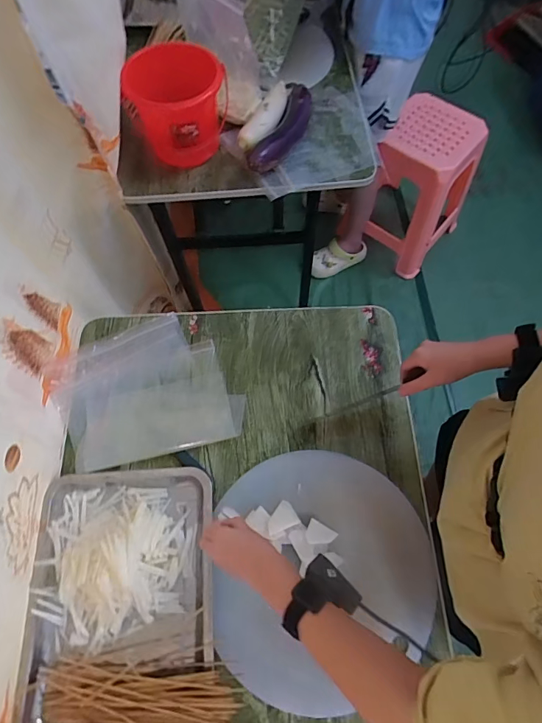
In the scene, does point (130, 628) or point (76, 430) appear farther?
point (76, 430)

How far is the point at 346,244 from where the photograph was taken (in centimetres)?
165.5

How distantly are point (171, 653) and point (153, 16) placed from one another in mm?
1583

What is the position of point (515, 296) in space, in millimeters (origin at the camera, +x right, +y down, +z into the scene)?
(1270, -336, 2174)

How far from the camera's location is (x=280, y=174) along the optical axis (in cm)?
93.8

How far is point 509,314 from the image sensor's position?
7.334 feet

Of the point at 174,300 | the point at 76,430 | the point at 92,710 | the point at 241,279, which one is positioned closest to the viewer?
the point at 92,710

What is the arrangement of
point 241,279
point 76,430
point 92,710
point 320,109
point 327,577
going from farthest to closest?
point 241,279 → point 320,109 → point 76,430 → point 92,710 → point 327,577

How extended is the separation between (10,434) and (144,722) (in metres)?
0.416

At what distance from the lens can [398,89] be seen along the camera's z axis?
45.96 inches

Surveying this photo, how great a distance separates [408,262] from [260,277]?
1.918ft

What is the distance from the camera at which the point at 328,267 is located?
1.681 meters

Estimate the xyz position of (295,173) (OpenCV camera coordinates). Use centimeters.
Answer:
(5.5, -42.0, 94.3)

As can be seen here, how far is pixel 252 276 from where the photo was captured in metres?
1.635

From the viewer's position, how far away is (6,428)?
0.540 meters

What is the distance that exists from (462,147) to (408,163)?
0.211 metres

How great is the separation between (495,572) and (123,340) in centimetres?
64.0

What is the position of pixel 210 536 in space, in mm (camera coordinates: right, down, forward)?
(-81, 234, 557)

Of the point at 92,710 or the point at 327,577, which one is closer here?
the point at 327,577

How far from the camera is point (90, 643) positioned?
0.587 metres

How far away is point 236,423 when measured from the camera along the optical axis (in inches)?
27.83

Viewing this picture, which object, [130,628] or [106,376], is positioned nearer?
[130,628]

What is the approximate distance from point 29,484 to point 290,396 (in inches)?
16.59
